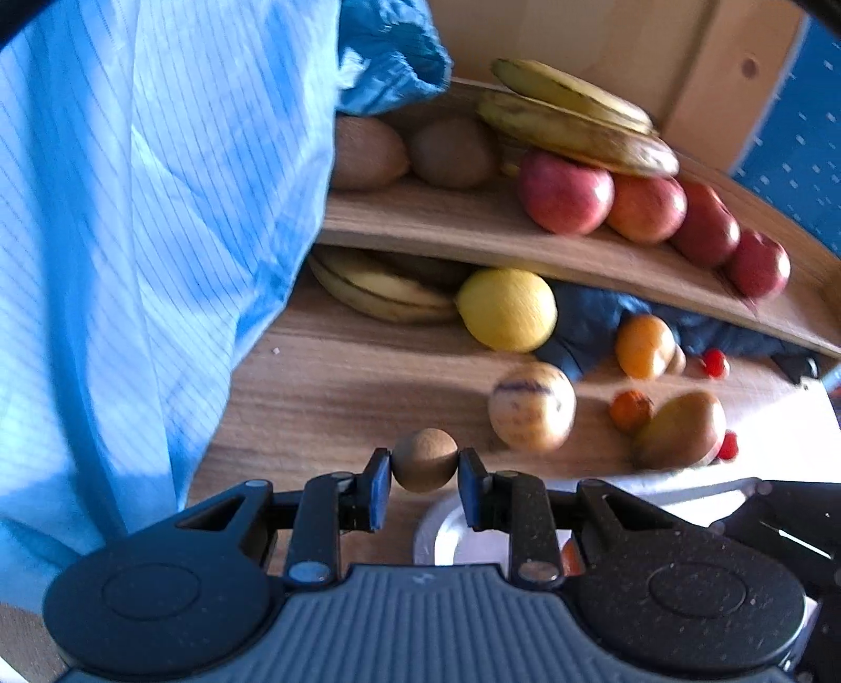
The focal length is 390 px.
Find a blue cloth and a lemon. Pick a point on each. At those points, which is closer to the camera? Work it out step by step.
Blue cloth: at (167, 134), depth ≈ 11.7 cm
Lemon: at (506, 307), depth ≈ 22.9 cm
Compare the depths: 11.7 < 22.9
Closer to the camera: blue cloth
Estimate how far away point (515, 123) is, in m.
0.194
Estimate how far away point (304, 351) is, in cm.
24.0
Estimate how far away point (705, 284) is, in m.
0.256
